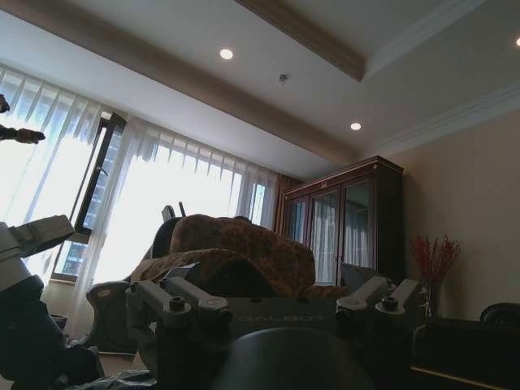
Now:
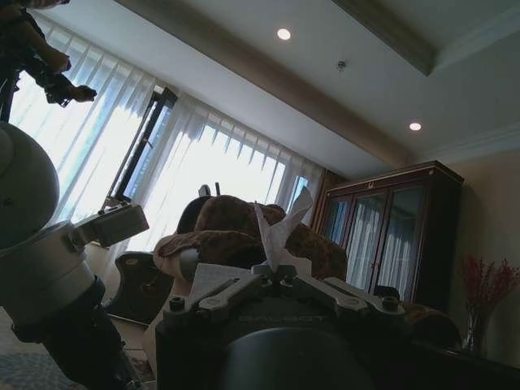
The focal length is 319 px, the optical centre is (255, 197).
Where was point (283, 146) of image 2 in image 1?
[237, 157]
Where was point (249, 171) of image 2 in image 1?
[207, 186]
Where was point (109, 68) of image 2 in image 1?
[50, 99]
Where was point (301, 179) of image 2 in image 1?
[258, 186]
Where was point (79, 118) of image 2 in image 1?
[24, 153]
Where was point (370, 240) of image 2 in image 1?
[330, 234]
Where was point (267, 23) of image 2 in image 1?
[207, 44]
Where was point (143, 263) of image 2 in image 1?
[116, 292]
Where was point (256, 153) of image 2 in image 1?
[212, 166]
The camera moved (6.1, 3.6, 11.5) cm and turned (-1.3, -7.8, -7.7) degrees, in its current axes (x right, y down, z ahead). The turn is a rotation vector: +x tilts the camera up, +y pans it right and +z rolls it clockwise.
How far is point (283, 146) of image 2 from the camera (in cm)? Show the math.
In image 1: (237, 157)
Lens distortion: small
Without the rotation = (237, 157) rotated by (1.3, 7.8, 7.7) degrees = (286, 150)
Disparity in y = 150 - 146 = 4 px, too small to triangulate
Depth by eye ~ 429.6 cm
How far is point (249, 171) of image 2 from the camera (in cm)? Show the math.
In image 1: (207, 186)
Lens distortion: small
Without the rotation = (207, 186) rotated by (1.3, 7.8, 7.7) degrees = (253, 176)
Disparity in y = 176 - 171 = 5 px, too small to triangulate
Depth by eye ~ 403.2 cm
